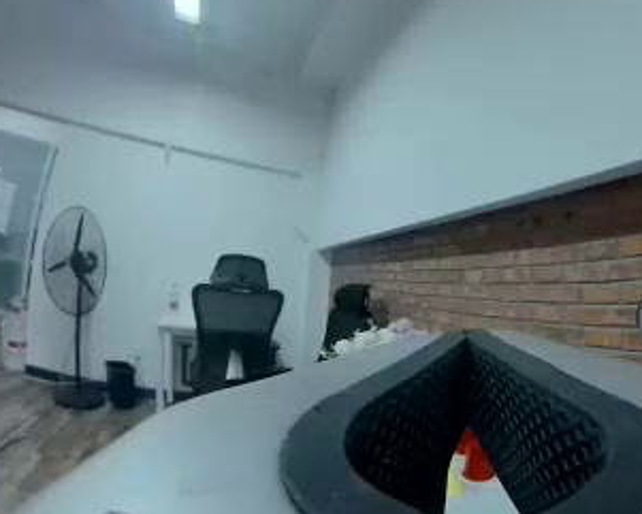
How far off is the spot at <246, 222> from whoever took this picture? Reply in plain English. The range from the camera to the spot at <246, 222> is 317 centimetres.
How far off is the spot at <472, 308> from whoever took this picture? Reply in plain English. The range from the camera to the spot at <472, 308> is 115 centimetres.
How far off is the spot at <233, 79> from whoever took this picture? Reply in plain English. The range from the camera to the spot at <233, 79> is 315 centimetres.
How far off is the spot at <180, 35> from whoever took this picture? Reply in plain English. The range from the camera to the spot at <180, 35> is 302 centimetres.
